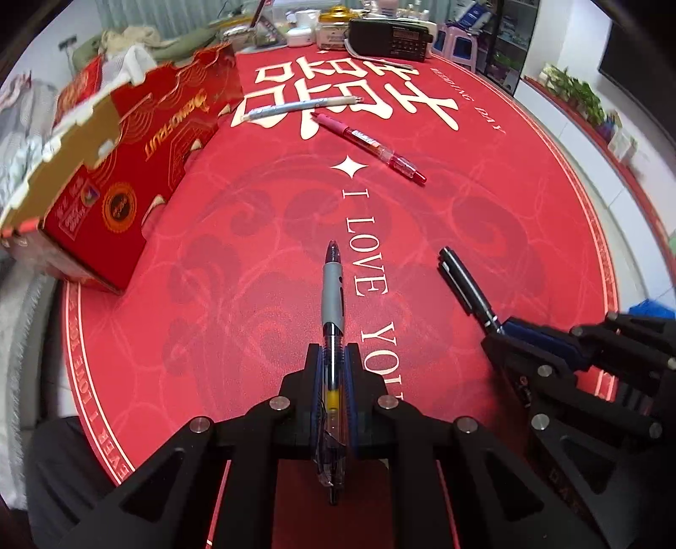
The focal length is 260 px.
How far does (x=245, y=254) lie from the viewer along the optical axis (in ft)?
0.512

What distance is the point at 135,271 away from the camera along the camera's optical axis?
15.4 cm

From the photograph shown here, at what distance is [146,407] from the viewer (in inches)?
4.50

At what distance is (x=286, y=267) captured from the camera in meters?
0.151

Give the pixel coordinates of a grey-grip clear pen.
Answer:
(332, 295)

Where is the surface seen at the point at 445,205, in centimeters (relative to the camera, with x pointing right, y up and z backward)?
(8.4, 6.0, -17.1)

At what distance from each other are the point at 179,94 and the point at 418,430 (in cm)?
27.3

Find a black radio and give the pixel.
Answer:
(389, 40)

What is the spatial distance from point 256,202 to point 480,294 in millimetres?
160

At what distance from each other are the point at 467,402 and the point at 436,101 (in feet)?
1.133

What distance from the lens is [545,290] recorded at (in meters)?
0.140

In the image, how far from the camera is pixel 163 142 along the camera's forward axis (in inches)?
6.05

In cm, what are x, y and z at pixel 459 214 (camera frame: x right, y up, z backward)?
(9.3, 5.4, -16.8)

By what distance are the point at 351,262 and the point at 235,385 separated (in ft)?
0.311

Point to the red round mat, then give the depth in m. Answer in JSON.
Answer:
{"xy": [253, 236], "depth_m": 0.161}

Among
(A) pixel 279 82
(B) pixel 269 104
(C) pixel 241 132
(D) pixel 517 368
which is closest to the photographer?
(D) pixel 517 368

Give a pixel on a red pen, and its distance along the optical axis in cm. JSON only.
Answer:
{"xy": [372, 143], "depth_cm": 19.0}

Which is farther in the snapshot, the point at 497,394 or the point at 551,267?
the point at 551,267

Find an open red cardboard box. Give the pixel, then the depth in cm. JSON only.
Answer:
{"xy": [126, 168], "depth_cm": 12.3}

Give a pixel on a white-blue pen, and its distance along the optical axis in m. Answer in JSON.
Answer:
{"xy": [295, 105], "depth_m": 0.230}

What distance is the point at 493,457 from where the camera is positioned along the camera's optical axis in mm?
50

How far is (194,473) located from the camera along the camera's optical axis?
46mm

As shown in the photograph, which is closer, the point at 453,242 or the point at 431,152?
the point at 453,242
